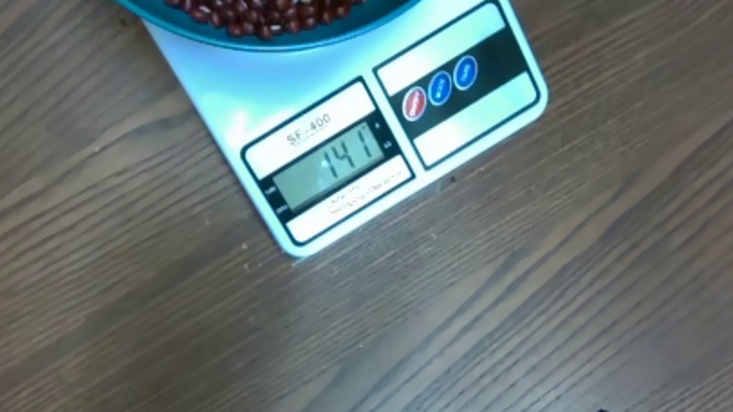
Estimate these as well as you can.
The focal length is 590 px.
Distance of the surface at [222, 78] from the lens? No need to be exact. The surface at [222, 78] sits about 27 centimeters away.
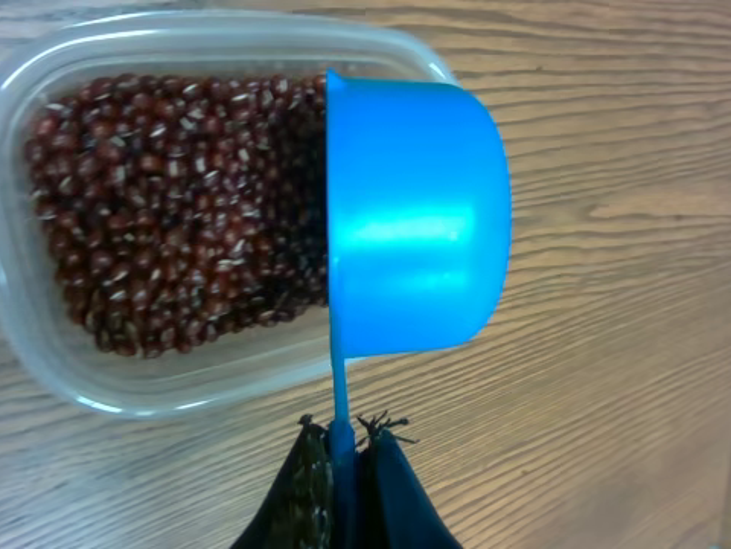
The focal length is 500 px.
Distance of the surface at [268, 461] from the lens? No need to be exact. The surface at [268, 461] sits about 26 centimeters away.
